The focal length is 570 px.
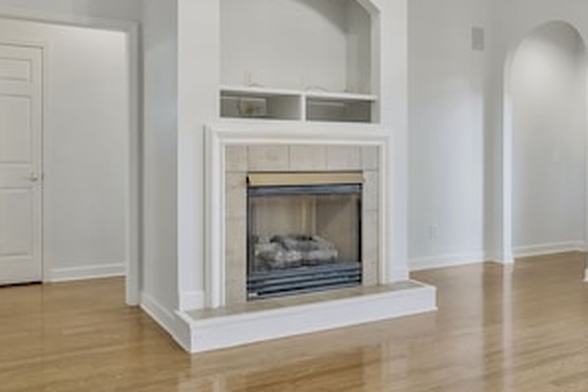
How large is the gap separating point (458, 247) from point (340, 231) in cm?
208

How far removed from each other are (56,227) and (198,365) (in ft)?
8.72

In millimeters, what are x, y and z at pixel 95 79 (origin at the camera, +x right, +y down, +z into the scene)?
(-1861, -1109, 5274)

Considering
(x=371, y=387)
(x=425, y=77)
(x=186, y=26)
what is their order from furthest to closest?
(x=425, y=77) → (x=186, y=26) → (x=371, y=387)

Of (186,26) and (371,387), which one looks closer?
(371,387)

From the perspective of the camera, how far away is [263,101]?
4.24 meters

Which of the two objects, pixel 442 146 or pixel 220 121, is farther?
pixel 442 146

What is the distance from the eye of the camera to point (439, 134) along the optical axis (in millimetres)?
5686

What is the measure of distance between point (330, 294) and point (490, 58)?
11.3 ft

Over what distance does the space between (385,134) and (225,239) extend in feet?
4.75

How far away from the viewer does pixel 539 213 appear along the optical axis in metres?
6.64

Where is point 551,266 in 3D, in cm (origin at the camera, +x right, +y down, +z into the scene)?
(261, 69, 586)

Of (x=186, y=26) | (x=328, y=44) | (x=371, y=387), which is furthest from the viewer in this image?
(x=328, y=44)

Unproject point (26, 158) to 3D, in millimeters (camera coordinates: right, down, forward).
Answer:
(-2378, -352, 5070)

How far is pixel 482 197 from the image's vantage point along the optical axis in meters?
6.03

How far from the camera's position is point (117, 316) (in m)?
4.16

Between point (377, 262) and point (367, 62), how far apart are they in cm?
156

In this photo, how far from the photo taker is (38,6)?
153 inches

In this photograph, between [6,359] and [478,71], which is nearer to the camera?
[6,359]

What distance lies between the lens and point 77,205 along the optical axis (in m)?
5.28

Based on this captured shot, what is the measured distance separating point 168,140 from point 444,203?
3.13 metres

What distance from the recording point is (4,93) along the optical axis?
194 inches

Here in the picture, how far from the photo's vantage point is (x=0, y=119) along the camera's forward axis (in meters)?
4.94
